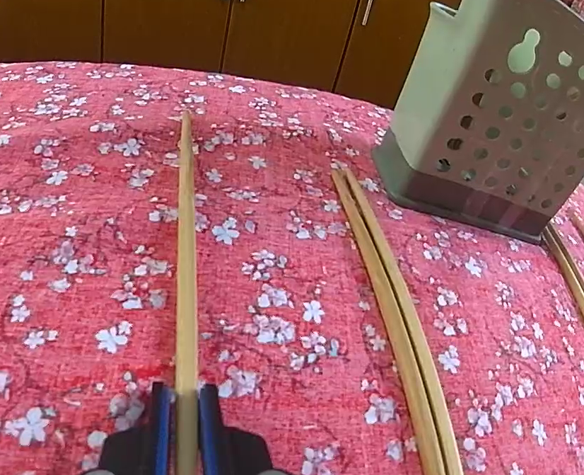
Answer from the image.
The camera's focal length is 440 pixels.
- which farther pixel (x=1, y=219) or pixel (x=440, y=301): pixel (x=440, y=301)
- farther target (pixel (x=300, y=165), pixel (x=288, y=356)): pixel (x=300, y=165)
- camera-to-pixel (x=333, y=175) distance (inches): 9.1
- direct distance pixel (x=300, y=165)–pixel (x=490, y=268) (inches): 4.7
- pixel (x=490, y=268) depth (inches): 8.8
- pixel (x=38, y=209) camera range (inches): 6.2
